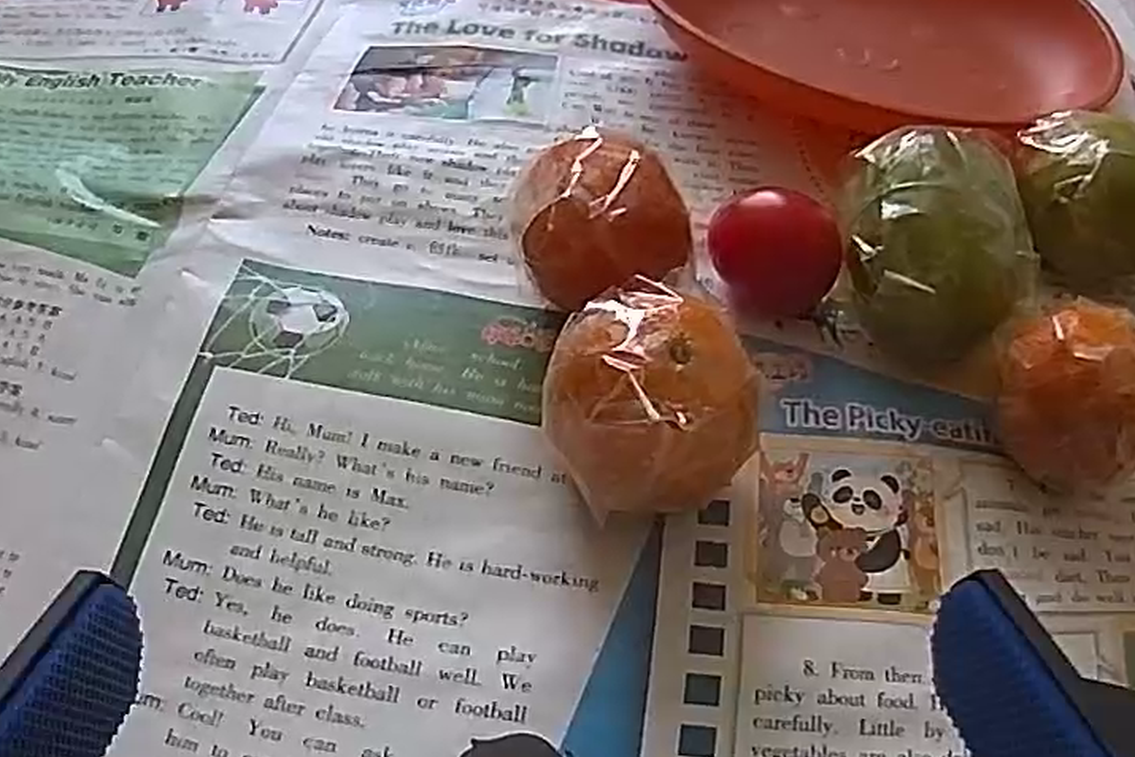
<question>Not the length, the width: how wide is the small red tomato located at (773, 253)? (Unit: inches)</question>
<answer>1.2 inches.</answer>
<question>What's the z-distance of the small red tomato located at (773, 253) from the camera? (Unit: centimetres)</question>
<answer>20.6 centimetres.</answer>
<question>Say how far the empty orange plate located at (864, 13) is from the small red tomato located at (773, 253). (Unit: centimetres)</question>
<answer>14.6 centimetres.</answer>
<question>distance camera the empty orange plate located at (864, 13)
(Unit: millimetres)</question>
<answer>305 millimetres.</answer>
